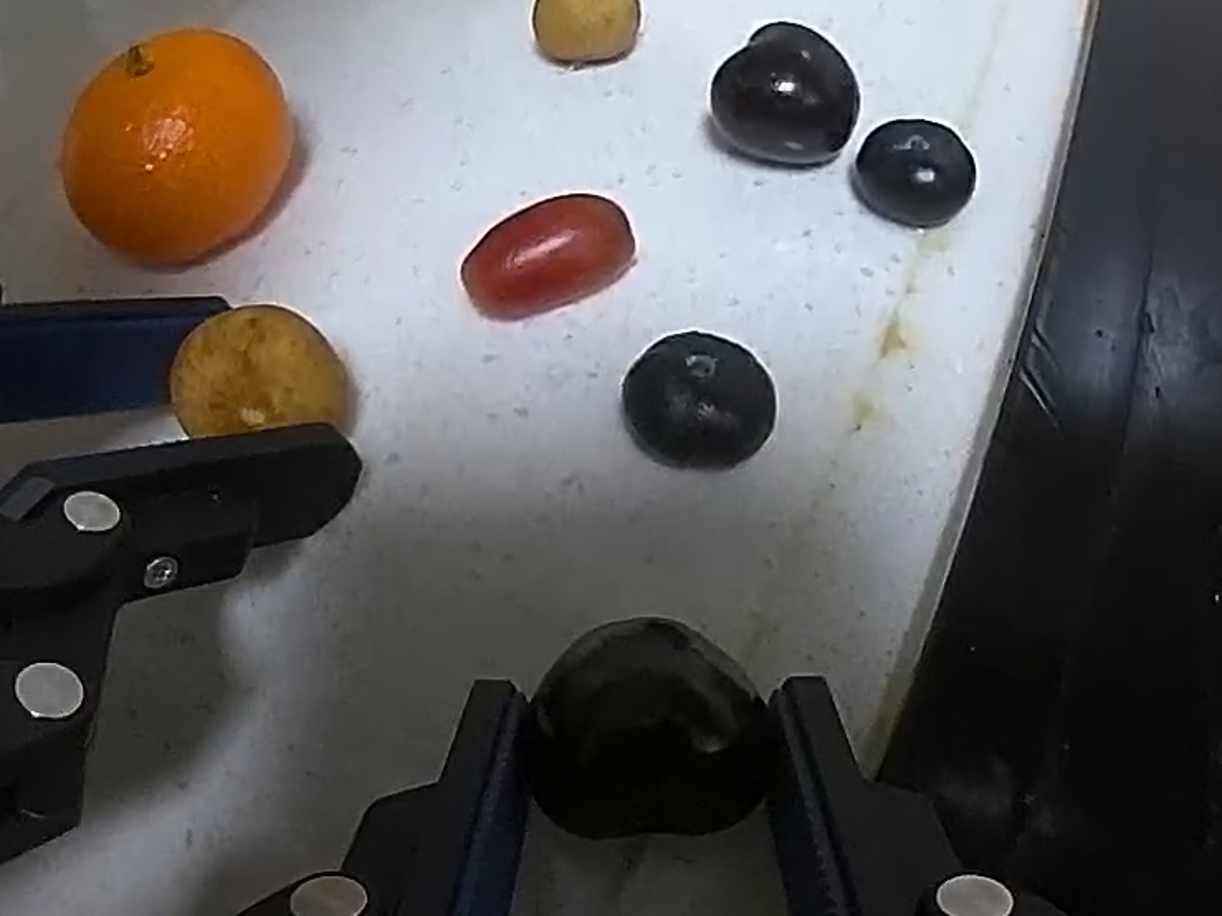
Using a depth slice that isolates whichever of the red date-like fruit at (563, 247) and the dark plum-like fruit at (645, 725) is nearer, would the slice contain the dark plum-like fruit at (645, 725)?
yes
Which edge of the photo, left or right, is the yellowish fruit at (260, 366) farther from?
right
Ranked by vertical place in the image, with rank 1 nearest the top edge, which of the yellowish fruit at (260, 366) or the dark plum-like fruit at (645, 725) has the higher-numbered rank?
the dark plum-like fruit
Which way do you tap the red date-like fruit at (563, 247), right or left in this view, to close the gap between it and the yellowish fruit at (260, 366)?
left
